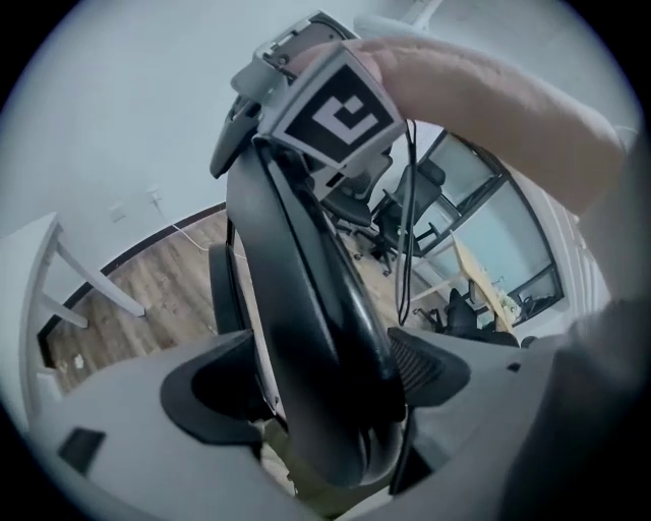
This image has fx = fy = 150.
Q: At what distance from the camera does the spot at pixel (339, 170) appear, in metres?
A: ~0.105m
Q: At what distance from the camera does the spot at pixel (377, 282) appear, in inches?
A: ~62.0in
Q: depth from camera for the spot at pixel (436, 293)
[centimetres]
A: ~197.7cm
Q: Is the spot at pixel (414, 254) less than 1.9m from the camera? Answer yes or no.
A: Yes
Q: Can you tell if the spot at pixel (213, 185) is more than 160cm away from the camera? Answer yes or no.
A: No
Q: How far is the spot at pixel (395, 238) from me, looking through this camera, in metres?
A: ~1.365m
